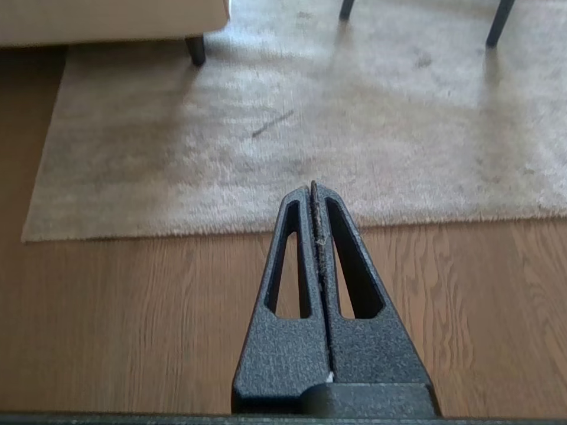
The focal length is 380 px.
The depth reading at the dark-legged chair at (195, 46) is 89.3 centimetres.
